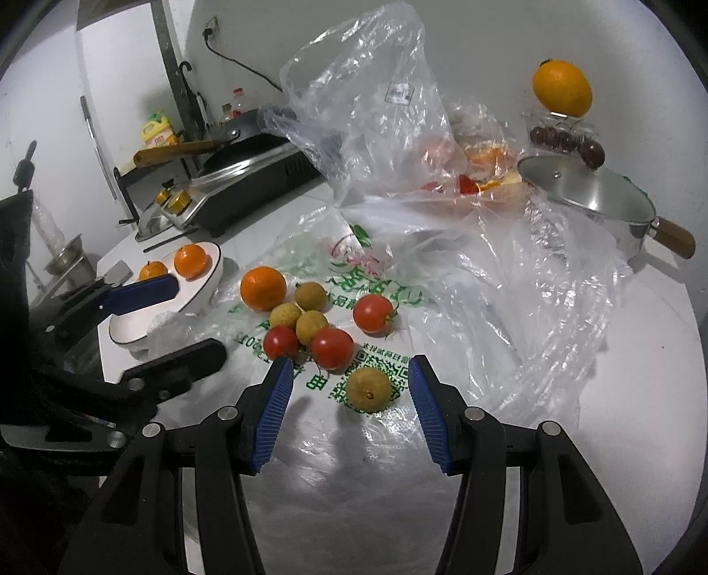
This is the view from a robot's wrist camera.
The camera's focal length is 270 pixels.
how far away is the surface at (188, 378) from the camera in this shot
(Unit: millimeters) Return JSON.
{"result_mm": 100}
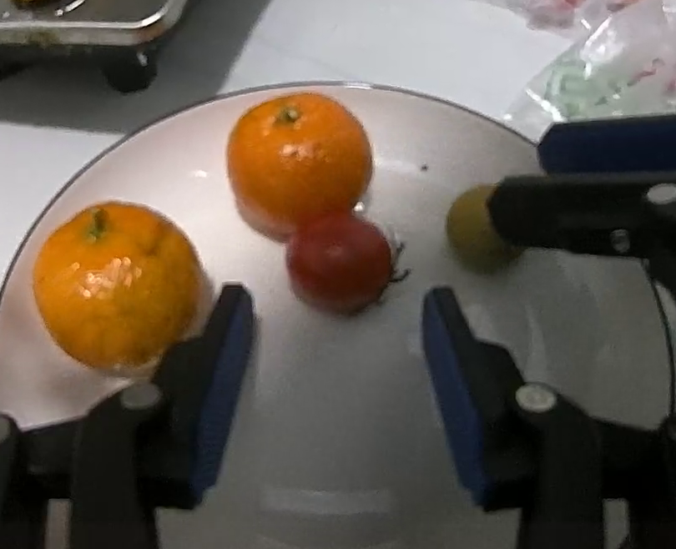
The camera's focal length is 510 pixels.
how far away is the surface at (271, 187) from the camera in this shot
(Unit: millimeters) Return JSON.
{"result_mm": 137}
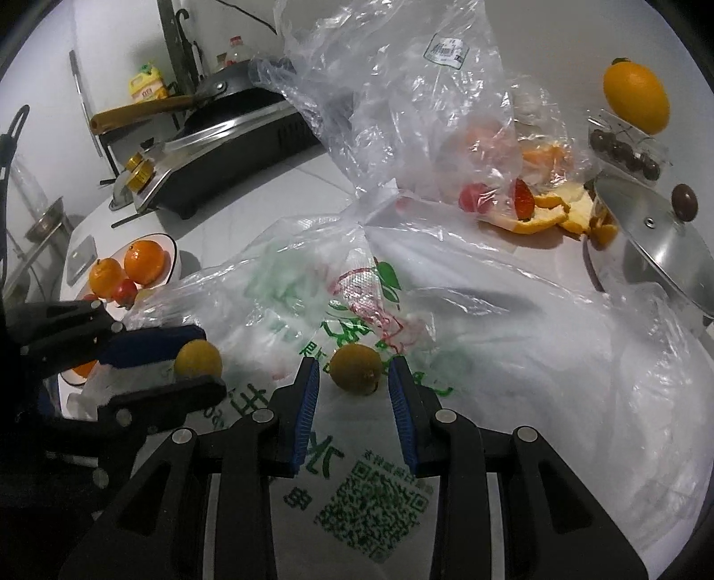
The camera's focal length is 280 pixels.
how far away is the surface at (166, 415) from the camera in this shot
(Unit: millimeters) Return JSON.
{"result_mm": 83}
